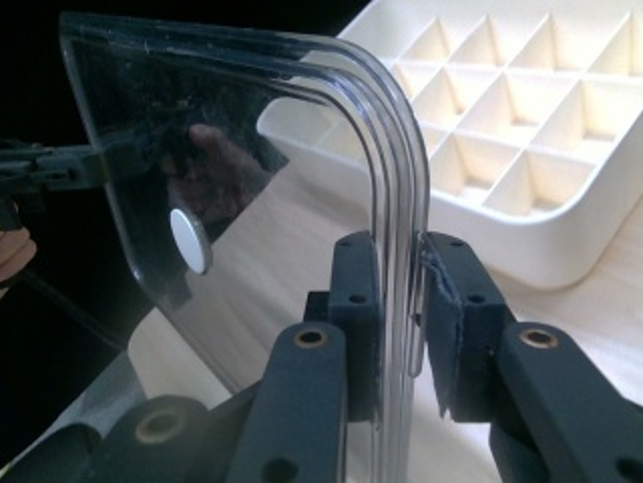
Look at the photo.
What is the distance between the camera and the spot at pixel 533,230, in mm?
192 millimeters

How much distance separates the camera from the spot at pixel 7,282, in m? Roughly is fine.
0.37 meters

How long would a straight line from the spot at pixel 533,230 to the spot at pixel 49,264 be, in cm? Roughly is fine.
117 centimeters

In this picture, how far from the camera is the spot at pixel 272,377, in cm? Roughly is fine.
6 centimeters

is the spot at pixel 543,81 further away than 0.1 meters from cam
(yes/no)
yes

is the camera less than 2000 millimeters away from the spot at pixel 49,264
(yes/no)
yes

